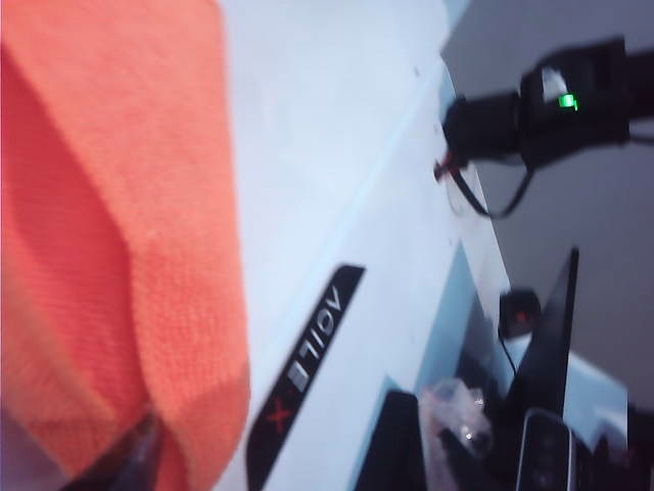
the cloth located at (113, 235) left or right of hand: left
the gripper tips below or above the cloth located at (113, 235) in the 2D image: below
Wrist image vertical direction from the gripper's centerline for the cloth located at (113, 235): up
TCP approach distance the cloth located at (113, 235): 4.1 cm
